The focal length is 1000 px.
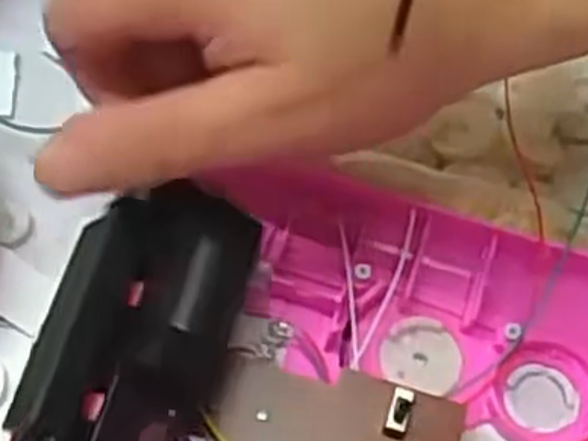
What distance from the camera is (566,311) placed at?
0.298 metres

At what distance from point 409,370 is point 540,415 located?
38 millimetres

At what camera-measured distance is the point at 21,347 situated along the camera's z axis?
30.8 centimetres

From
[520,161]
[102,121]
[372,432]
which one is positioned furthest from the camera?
[520,161]

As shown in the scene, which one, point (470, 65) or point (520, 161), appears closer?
point (470, 65)

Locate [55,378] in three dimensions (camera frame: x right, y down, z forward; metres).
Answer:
(-0.058, 0.038, 0.237)

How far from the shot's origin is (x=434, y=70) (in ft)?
0.789

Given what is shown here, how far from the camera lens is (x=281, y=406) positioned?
271 millimetres

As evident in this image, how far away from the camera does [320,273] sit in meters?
0.300

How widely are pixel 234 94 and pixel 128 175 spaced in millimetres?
32

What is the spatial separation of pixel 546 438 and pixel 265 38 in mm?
135

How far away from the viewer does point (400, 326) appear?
291 millimetres

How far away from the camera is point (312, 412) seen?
271 mm

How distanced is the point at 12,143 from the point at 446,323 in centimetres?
16.0

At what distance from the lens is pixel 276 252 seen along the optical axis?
301mm

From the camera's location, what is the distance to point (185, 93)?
238 millimetres

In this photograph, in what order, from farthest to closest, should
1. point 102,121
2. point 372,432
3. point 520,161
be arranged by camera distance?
1. point 520,161
2. point 372,432
3. point 102,121

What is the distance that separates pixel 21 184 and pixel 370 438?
149 mm

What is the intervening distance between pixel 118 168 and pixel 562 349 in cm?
13.7

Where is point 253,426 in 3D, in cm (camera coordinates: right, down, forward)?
(-1.1, 5.6, 26.8)

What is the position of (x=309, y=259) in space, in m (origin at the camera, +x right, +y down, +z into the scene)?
(0.004, 0.012, 0.300)

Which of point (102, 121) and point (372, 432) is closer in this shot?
point (102, 121)
